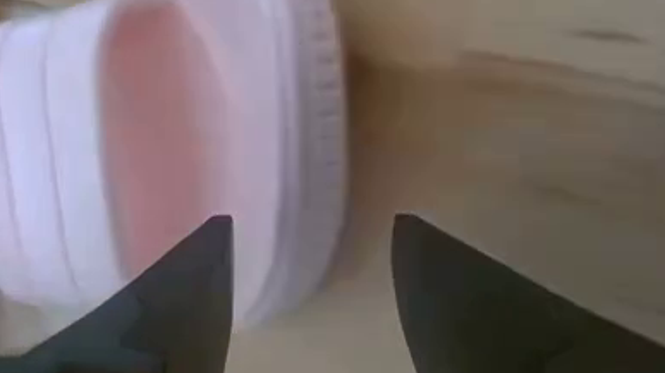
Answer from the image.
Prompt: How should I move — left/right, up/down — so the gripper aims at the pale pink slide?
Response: 4.0 cm left, 1.6 cm up

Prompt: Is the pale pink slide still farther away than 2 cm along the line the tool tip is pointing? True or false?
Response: true

